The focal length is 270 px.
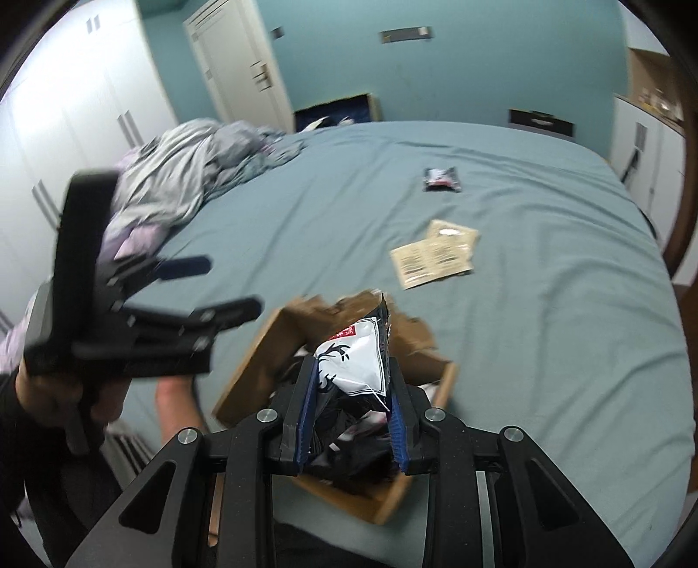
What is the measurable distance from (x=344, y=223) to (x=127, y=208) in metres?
0.685

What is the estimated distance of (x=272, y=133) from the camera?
1.128m

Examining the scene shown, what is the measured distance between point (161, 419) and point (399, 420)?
12.59 inches

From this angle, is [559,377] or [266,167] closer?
[559,377]

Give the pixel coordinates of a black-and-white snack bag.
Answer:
(356,363)

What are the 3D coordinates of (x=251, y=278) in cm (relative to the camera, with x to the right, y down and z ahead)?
(-15.8, -3.0, 41.9)

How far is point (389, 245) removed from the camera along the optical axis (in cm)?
39.2

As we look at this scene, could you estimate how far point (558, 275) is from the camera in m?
0.279

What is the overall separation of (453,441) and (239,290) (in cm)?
40.3

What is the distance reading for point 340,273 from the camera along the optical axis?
38.0 cm

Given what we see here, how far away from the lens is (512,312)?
0.271m

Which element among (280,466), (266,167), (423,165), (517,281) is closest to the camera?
(280,466)

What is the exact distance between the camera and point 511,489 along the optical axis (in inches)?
1.71

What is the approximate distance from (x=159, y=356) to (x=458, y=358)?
0.259 metres

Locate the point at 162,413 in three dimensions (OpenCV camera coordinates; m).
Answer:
(-0.229, 0.143, 0.249)

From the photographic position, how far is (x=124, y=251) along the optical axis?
0.535 metres

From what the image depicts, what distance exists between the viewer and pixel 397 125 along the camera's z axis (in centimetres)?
81.6

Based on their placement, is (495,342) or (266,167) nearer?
(495,342)
